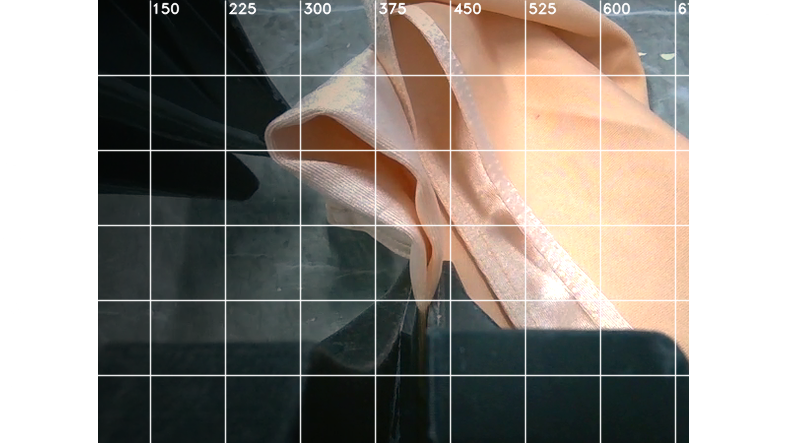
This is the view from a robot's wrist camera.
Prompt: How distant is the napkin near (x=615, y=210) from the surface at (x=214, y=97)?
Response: 13.3cm.

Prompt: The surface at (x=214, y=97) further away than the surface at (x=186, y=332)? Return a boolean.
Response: False

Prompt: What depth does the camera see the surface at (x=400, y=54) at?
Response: 15.0cm.

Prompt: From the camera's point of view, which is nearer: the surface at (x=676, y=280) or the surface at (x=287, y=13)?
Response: The surface at (x=676, y=280).

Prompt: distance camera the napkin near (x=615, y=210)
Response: 13.7cm.

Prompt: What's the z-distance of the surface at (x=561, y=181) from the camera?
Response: 14.6cm.

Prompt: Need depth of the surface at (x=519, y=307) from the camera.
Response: 13.8cm.

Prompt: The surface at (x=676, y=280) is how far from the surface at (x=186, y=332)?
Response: 18.2cm.

